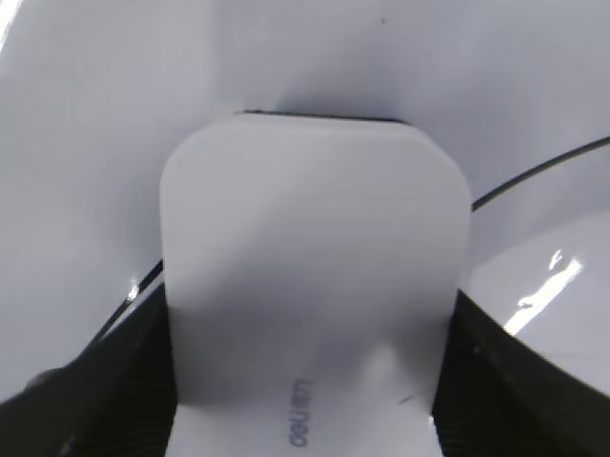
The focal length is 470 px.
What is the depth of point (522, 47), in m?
0.117
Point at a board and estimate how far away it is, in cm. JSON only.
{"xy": [315, 58], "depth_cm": 12.1}
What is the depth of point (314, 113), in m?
0.126
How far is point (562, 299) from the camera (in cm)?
14.1
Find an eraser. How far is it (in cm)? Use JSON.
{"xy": [315, 219], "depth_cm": 9.2}
